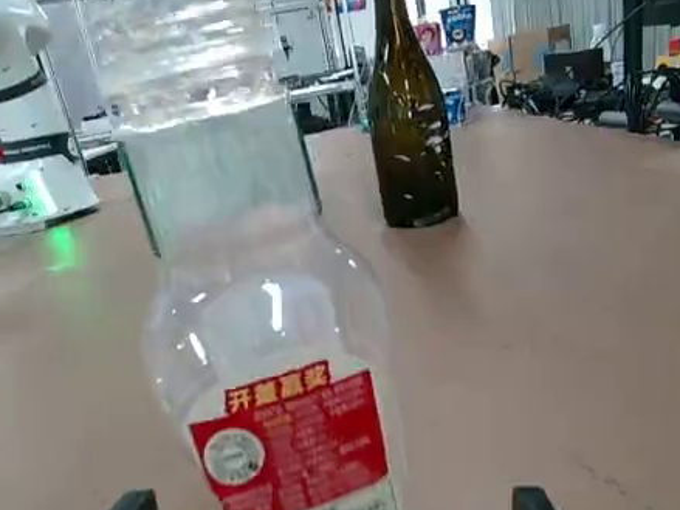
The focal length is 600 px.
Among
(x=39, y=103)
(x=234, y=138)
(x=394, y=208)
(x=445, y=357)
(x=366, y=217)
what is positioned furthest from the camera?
(x=39, y=103)

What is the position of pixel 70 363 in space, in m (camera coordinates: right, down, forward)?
(-0.208, 0.084, 0.472)

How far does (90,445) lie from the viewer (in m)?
0.348

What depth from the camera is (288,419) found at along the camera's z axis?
126 millimetres

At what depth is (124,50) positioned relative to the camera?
152mm

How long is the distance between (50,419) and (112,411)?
0.137 feet

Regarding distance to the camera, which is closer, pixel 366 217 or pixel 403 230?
pixel 403 230

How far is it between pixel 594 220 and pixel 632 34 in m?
0.959

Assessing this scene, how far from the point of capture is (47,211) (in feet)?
3.537

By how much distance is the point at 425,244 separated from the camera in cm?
59.5

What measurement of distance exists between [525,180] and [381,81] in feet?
0.828

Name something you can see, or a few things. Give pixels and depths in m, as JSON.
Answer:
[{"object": "drink", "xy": [282, 419], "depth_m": 0.126}]

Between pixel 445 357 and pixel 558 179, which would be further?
pixel 558 179

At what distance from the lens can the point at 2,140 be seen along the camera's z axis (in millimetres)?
1087

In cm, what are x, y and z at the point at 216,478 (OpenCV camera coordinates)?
(-2.6, 4.8, 12.8)

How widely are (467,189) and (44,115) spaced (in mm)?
762

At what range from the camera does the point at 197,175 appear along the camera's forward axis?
0.510 ft

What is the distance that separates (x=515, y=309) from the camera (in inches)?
16.27
